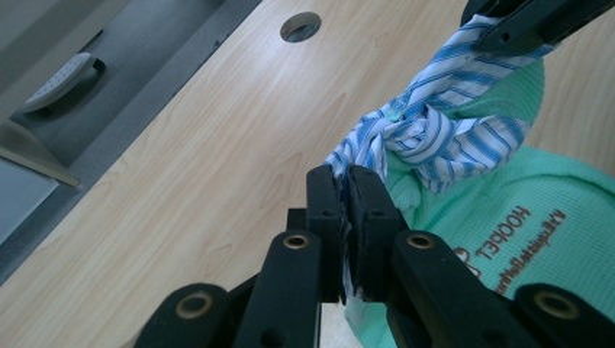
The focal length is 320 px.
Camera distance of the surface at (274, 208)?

The camera is 264 mm from the surface at (274, 208).

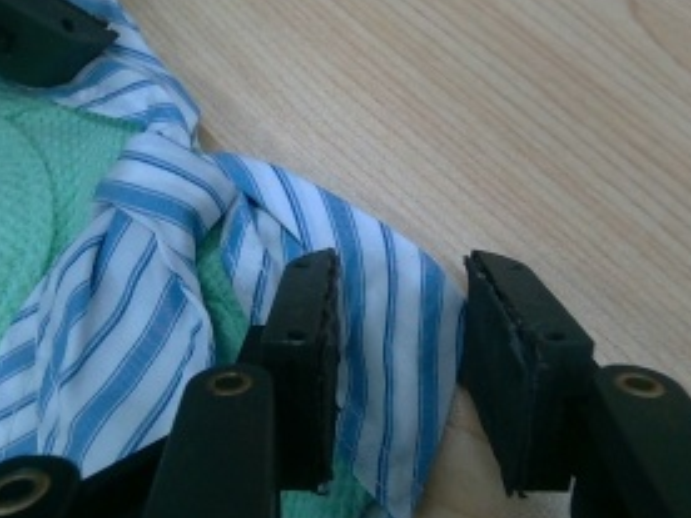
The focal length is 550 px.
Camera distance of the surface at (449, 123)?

The camera is 124 mm from the surface at (449, 123).

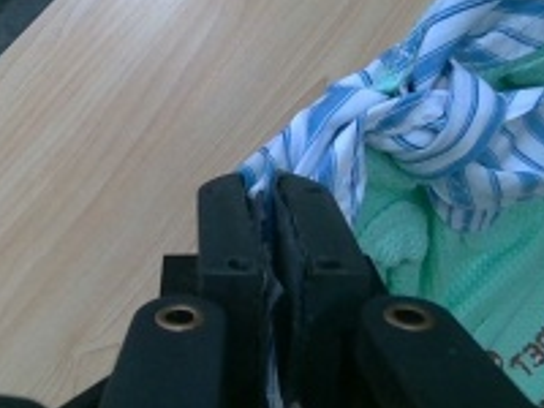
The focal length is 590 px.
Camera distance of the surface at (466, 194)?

The camera is 132 mm from the surface at (466, 194).

